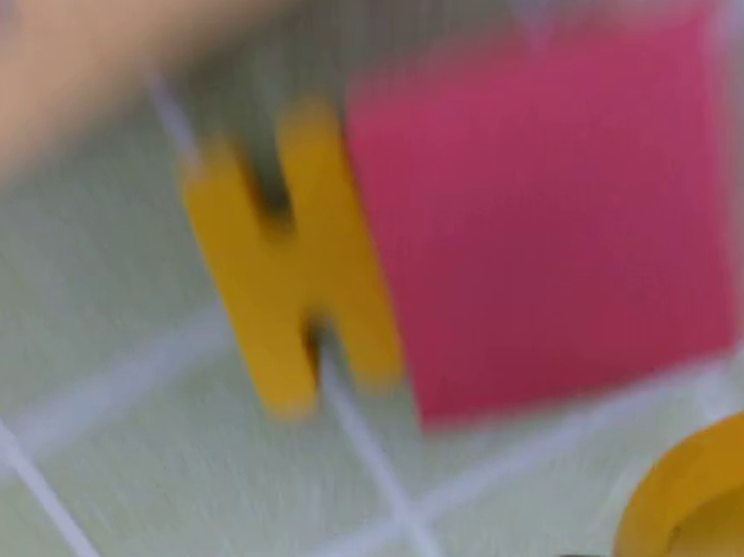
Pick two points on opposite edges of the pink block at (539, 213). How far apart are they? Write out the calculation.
True size: about 4.1 cm
Opposite edges: (379, 254), (728, 167)
Size in pixels = sqrt((728 - 379)^2 + (254 - 167)^2) = 360 px
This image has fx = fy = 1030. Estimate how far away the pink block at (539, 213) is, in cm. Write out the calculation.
Depth = focal length * true size / size in pixels = 1030 * 4.1 / 360 = 11.7 cm
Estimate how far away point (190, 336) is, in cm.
16.6
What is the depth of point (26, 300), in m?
0.165
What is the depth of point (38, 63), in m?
0.136
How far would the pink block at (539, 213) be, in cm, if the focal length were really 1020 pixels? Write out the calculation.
Depth = focal length * true size / size in pixels = 1020 * 4.1 / 360 = 11.6 cm
